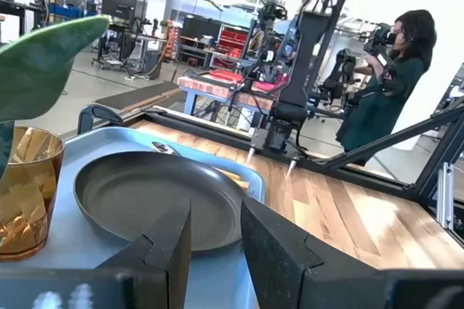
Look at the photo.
how far is the cup at 21,189 in front of gripper along the direction its pointing
Around 126 mm
how much left or right till im lined up with the cup at 21,189
159 mm to the left
